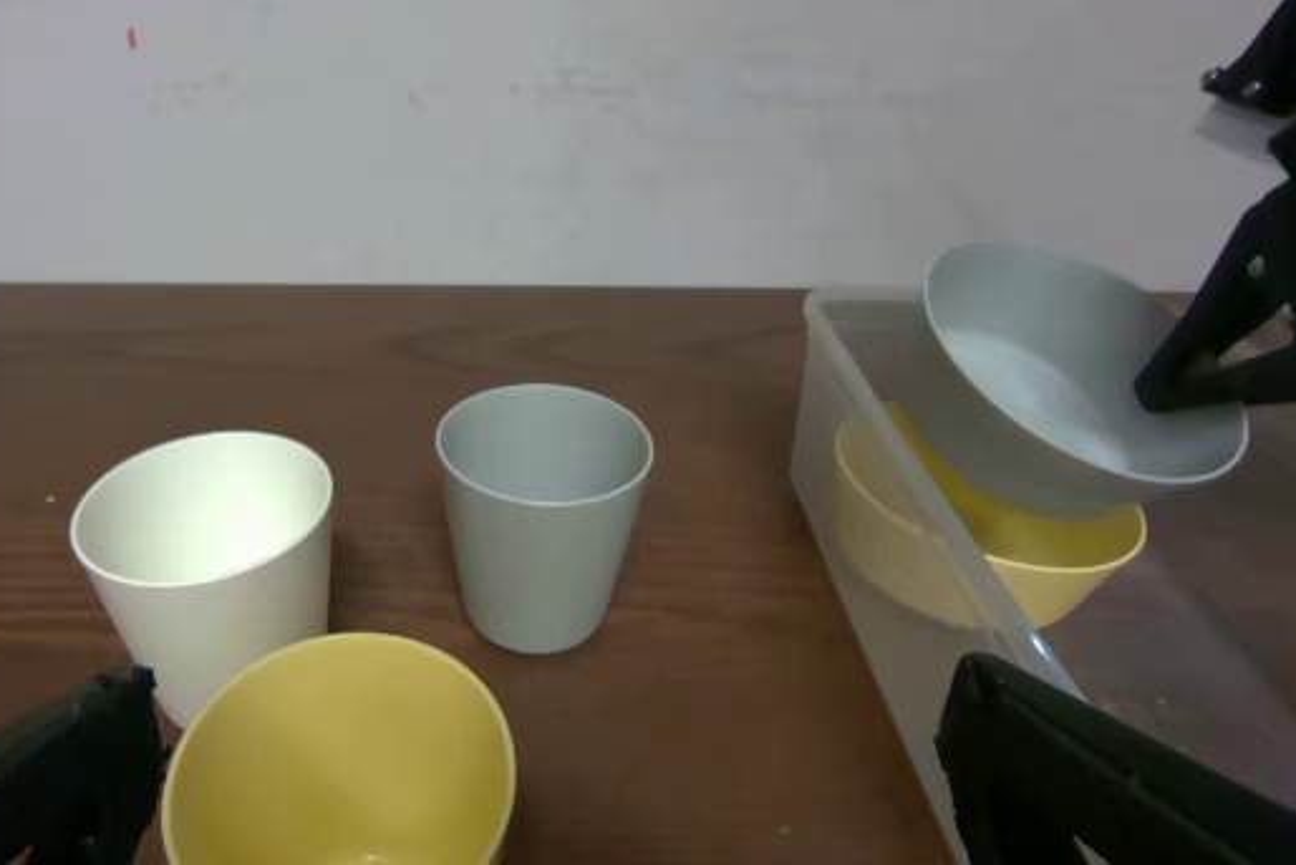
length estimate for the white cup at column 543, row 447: 4 inches
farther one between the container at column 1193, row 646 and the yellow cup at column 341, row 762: the container
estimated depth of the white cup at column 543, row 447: 13 inches
